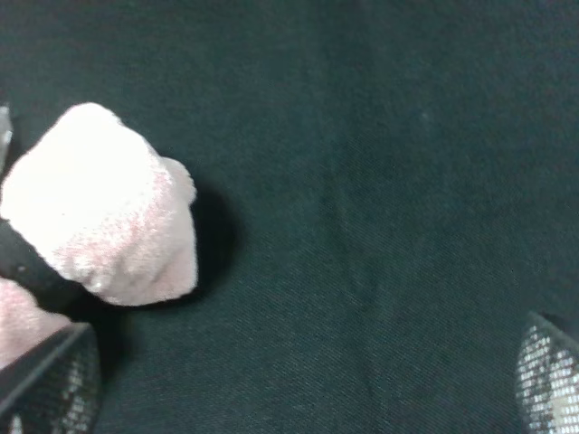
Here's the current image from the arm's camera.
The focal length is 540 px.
> Relative to my fingertips, how far to the side is the pink towel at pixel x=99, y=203 in cm? No need to be exact. Digits only. Use signs: + is right.
-10
> How far away from the viewer does the pink towel sit in cm? No need to be exact. Digits only.
28
